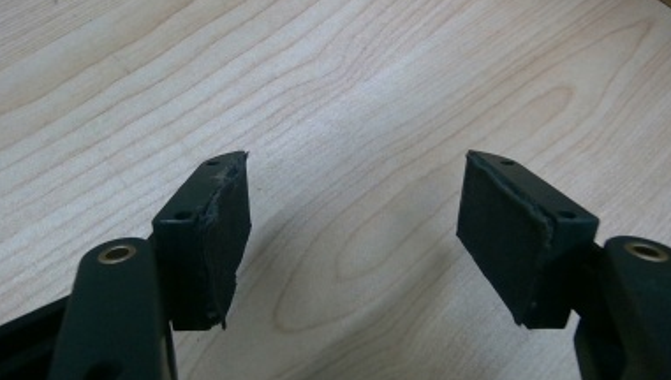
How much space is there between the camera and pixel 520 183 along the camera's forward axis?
0.07 m

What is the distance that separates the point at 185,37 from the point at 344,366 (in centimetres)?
12.3

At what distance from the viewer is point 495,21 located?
144mm

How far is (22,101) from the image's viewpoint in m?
0.13

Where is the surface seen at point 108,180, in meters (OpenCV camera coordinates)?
(-0.071, -0.003, 0.118)

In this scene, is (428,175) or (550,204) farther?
(428,175)

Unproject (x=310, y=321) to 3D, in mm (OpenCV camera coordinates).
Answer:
(-7, 36, 105)

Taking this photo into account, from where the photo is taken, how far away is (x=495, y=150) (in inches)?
4.91

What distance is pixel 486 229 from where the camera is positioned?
8.4cm

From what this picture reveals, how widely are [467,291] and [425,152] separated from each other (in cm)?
4.5

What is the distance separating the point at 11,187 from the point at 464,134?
0.473 feet

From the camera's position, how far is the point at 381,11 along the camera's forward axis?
0.14 metres

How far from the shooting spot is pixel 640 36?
14.3 cm

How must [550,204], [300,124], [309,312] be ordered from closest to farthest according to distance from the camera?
[550,204]
[309,312]
[300,124]

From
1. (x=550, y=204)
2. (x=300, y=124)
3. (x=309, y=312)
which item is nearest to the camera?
(x=550, y=204)

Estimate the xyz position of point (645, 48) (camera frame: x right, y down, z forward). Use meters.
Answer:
(0.114, -0.052, 0.141)

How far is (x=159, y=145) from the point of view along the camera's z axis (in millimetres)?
122

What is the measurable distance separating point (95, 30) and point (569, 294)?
16.7 cm

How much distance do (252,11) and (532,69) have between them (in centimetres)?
10.5

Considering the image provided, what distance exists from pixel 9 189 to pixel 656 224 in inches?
7.83

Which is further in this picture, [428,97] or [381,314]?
[428,97]

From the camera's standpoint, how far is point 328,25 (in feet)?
0.47

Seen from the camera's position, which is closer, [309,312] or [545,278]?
[545,278]
